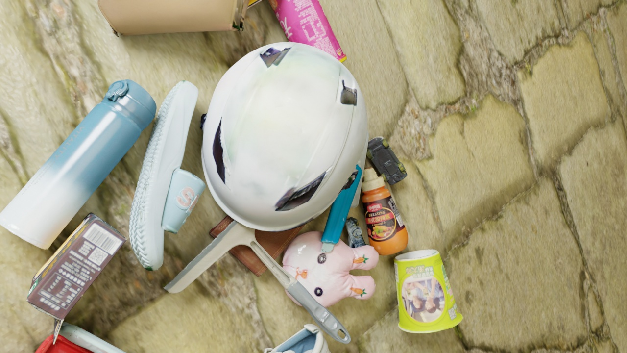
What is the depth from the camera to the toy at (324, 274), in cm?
70.7
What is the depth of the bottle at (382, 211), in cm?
76.7
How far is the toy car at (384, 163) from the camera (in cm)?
78.0
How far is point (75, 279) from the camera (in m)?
0.488
